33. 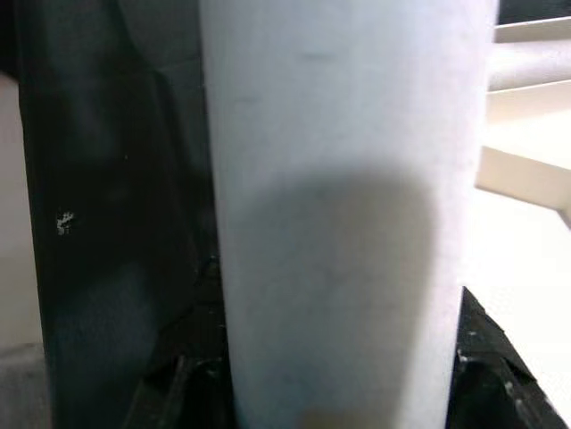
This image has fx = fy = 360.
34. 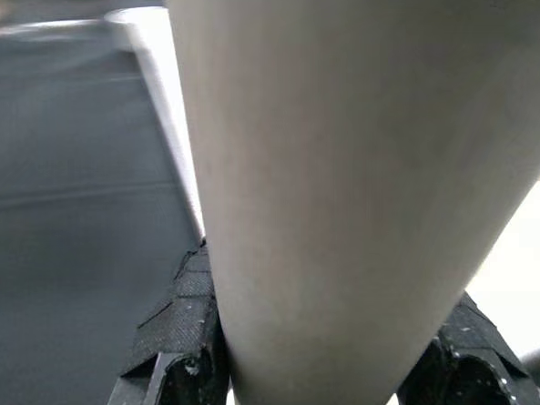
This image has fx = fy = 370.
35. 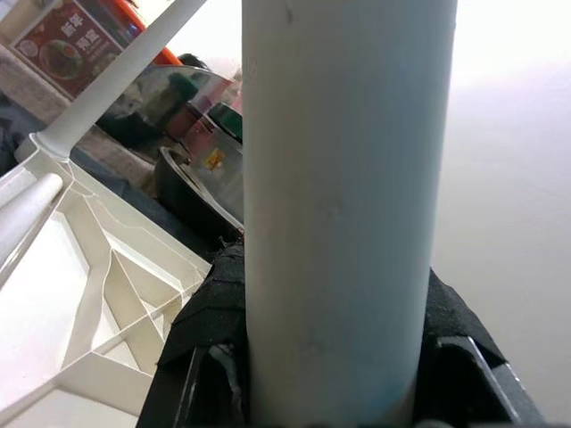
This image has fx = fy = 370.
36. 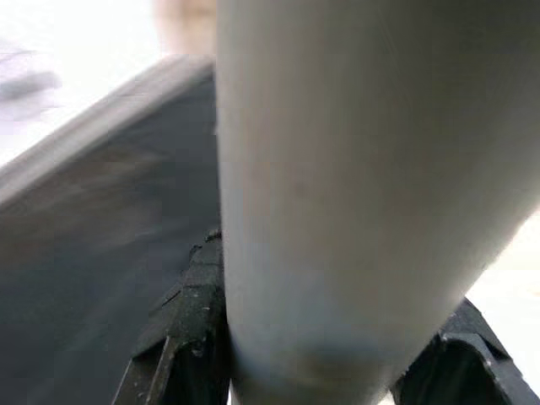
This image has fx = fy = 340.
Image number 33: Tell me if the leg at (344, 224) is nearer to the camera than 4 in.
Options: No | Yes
Yes

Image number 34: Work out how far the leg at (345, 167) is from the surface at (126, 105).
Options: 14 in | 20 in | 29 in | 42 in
14 in

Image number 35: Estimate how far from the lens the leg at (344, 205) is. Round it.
2 in.

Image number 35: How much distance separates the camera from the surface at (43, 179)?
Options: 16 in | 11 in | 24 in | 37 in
16 in

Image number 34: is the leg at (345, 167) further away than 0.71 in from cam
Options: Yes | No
Yes

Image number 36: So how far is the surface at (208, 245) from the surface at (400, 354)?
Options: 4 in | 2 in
2 in

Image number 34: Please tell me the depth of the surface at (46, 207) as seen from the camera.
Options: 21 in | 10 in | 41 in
10 in

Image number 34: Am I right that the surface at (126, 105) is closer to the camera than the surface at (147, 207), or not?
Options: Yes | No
No

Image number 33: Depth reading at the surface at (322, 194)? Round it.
2 in.

